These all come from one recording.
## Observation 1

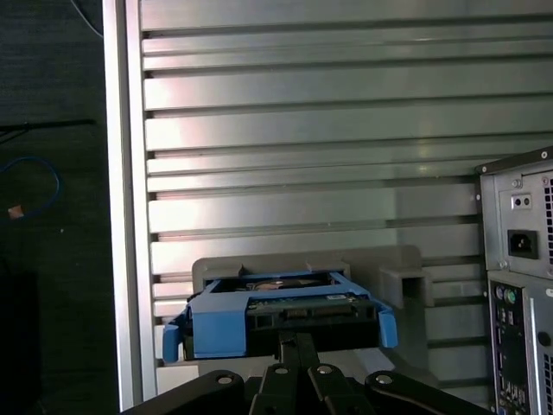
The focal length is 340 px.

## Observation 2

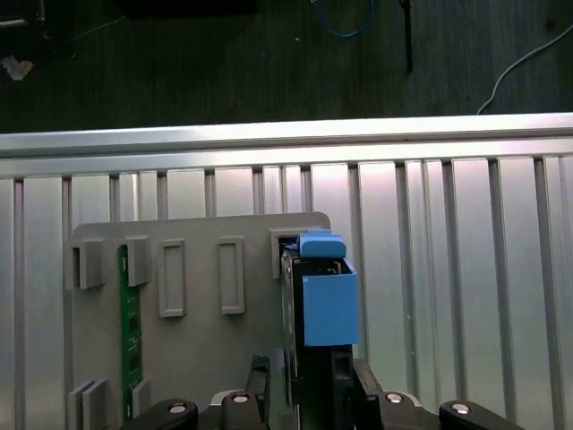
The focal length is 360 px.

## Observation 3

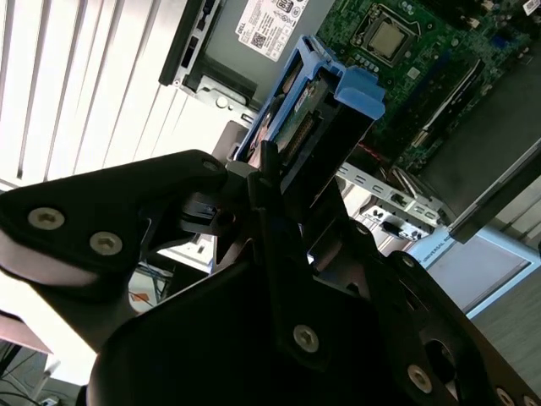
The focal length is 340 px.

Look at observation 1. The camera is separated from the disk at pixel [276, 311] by 17.5 centimeters.
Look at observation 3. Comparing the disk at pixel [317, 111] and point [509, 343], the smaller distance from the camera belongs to the disk at pixel [317, 111].
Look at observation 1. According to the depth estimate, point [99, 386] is 110.4 centimeters from the camera.
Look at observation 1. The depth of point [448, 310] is 33.0 centimeters.
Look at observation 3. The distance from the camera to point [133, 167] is 9.4 centimeters.
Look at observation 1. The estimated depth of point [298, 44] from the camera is 33.4 centimeters.
